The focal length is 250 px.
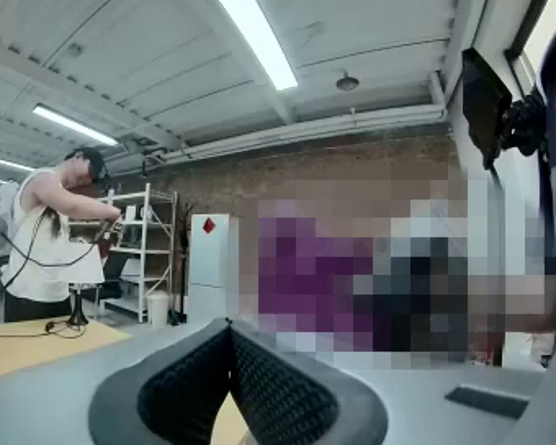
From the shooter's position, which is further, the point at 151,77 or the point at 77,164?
the point at 151,77

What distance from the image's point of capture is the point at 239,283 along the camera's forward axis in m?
3.091

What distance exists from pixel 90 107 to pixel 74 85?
0.317 meters

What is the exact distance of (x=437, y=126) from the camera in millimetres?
2740

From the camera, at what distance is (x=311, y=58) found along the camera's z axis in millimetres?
2096

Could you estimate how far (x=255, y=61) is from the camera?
1856 mm

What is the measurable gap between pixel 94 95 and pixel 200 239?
2.199 m

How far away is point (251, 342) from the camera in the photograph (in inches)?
3.77

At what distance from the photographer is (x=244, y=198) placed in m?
3.315

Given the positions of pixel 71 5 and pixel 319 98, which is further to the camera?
pixel 319 98

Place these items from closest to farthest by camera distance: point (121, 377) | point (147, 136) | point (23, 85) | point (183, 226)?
point (121, 377)
point (23, 85)
point (147, 136)
point (183, 226)

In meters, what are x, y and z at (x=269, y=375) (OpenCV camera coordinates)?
(-0.002, 0.057, 0.086)

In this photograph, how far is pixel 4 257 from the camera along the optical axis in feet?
2.155

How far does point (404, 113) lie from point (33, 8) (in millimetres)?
3750

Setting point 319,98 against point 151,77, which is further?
point 319,98

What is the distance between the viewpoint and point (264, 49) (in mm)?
1567

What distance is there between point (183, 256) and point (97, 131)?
2.086 m

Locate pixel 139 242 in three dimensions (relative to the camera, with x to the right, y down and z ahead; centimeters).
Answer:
(-208.7, 34.4, 339.2)

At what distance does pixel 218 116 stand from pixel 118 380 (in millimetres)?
3430

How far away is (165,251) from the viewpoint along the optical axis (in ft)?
11.308

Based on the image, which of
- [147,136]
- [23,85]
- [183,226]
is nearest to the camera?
[23,85]

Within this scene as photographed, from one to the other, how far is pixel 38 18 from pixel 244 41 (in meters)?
1.832

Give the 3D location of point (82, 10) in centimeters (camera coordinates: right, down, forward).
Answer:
(-147.1, -169.7, 116.0)
